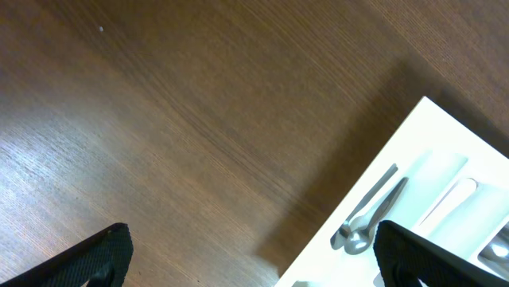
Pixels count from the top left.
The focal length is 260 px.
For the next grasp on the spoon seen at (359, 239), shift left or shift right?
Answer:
I'd say right.
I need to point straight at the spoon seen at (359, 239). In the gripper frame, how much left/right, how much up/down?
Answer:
It's 0.145 m right and 0.202 m down.
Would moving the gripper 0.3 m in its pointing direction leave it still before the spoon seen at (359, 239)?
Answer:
No.
